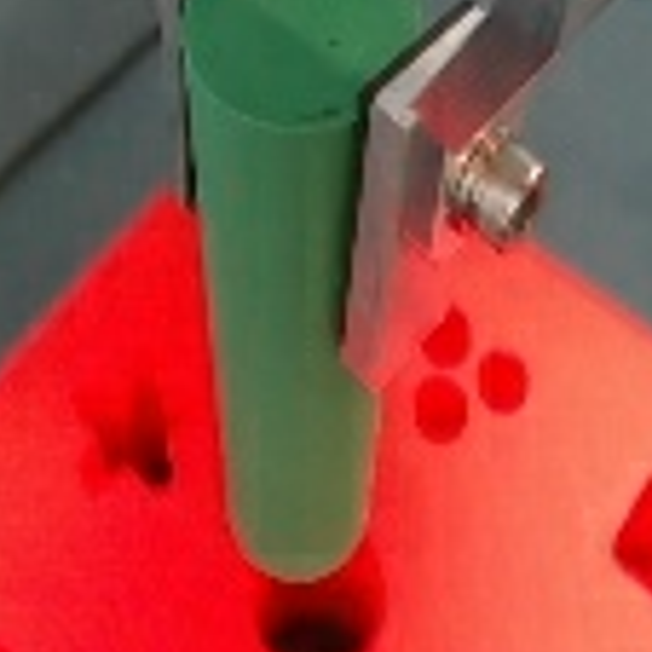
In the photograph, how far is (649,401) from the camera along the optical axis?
267 mm

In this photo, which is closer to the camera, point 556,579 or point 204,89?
point 204,89

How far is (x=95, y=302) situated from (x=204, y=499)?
64 millimetres

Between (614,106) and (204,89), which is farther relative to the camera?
(614,106)

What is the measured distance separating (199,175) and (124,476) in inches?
5.21

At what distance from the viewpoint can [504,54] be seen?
11.3 cm

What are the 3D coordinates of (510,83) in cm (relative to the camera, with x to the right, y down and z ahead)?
(2.2, -2.2, 11.3)

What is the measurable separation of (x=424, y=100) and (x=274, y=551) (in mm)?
106

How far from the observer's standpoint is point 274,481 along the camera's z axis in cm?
17.6

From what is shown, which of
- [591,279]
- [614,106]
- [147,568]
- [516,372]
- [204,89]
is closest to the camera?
[204,89]

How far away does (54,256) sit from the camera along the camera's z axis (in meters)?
0.352

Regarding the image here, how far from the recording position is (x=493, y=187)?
0.373 ft

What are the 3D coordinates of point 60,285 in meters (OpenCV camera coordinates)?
(-0.103, -0.012, 0.345)

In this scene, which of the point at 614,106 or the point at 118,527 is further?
the point at 614,106

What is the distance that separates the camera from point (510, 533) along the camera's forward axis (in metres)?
0.247

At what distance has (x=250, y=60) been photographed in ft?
0.403

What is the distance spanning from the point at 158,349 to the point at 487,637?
0.376 feet

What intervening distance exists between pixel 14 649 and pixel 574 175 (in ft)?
0.850

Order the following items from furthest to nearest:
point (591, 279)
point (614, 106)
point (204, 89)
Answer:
point (614, 106), point (591, 279), point (204, 89)

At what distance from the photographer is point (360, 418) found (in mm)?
168

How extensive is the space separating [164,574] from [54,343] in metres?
0.069

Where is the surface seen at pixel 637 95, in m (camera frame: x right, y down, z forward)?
(0.130, -0.072, 0.400)

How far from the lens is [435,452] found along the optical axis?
10.14 inches
